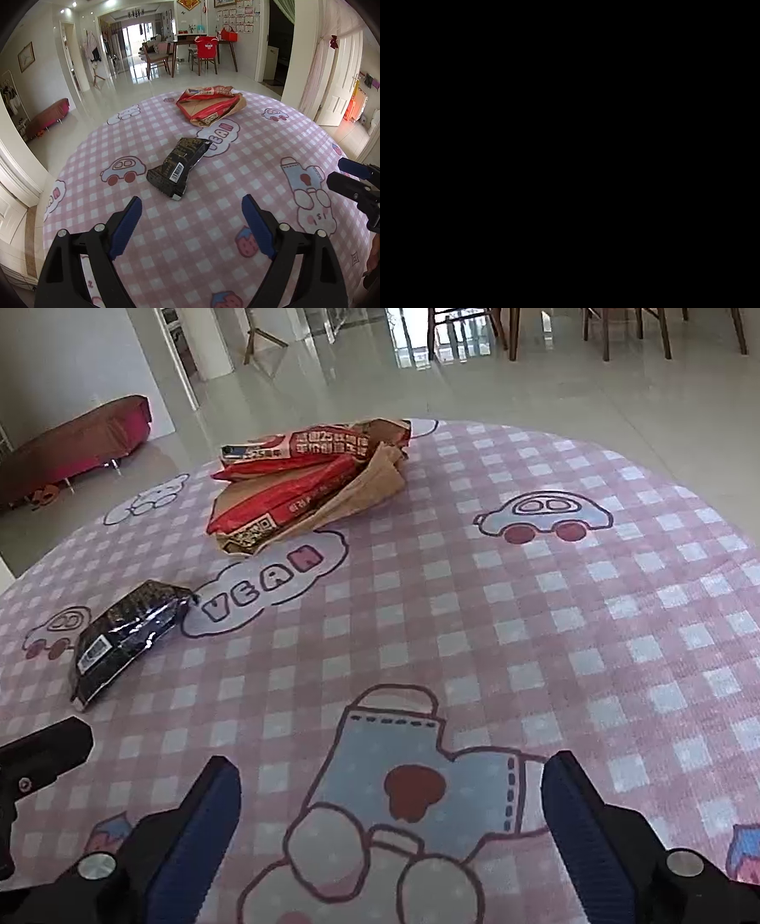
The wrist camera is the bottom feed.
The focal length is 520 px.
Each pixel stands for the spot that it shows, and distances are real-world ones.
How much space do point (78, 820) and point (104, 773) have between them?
26 mm

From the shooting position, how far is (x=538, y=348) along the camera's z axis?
2596 millimetres

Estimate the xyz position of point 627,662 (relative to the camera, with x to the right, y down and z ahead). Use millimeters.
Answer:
(91, 17, 178)

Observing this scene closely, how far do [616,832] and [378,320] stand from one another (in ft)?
14.878

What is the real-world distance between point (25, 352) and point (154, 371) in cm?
94.4

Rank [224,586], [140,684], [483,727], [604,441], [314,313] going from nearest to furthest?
1. [483,727]
2. [140,684]
3. [224,586]
4. [604,441]
5. [314,313]

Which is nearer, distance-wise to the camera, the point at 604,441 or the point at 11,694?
the point at 11,694

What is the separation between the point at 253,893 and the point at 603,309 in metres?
2.924

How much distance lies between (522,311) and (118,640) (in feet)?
12.903

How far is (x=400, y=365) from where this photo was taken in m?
2.803

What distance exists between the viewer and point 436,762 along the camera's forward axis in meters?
0.173

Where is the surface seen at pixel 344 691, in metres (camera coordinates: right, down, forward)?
(-0.014, 0.030, 0.211)

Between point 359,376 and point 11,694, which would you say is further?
point 359,376

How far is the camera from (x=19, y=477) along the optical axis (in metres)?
2.615

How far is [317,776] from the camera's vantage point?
18.2 centimetres

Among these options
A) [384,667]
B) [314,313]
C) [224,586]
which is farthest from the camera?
[314,313]

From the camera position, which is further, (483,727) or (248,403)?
(248,403)

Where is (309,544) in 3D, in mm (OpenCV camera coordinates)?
(-40, -41, 299)

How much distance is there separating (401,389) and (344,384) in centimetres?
43.6

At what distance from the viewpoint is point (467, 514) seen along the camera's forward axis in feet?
0.919

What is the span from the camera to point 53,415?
8.857ft

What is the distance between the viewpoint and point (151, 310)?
2.551m

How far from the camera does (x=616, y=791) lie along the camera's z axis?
0.143 m
